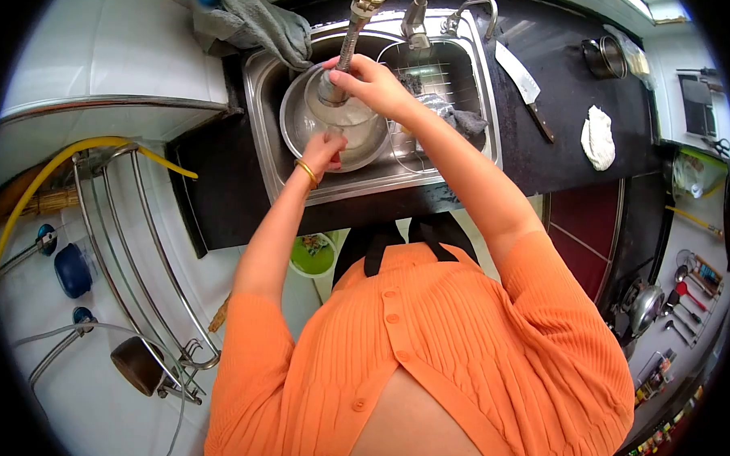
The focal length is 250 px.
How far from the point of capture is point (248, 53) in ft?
1.444

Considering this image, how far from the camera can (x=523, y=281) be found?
0.216m

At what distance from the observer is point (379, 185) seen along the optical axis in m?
0.558

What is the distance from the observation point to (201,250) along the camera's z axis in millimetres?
607

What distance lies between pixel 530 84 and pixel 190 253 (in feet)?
3.307

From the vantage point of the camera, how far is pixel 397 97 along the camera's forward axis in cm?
28.1

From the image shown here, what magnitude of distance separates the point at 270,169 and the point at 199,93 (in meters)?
0.253

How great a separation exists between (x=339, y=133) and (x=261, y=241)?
240mm

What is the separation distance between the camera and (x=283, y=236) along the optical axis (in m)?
0.372

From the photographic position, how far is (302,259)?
1.222 metres

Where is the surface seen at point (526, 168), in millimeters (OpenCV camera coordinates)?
(409, -146, 520)

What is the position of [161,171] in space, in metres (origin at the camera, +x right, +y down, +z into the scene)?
(-0.539, -0.141, 0.480)

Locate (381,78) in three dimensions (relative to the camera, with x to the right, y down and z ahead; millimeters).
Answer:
(21, -195, 283)

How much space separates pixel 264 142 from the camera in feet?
1.745

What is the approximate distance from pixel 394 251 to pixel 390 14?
534mm

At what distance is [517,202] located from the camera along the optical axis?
0.871ft
